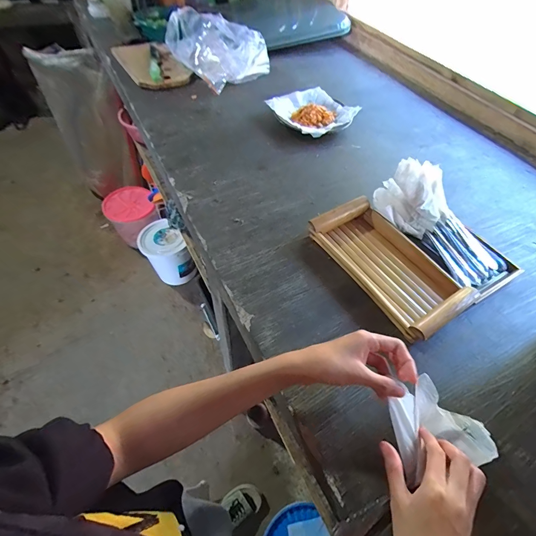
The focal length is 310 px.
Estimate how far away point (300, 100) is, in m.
0.738
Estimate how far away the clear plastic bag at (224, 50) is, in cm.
85.9
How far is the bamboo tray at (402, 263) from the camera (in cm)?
49.0
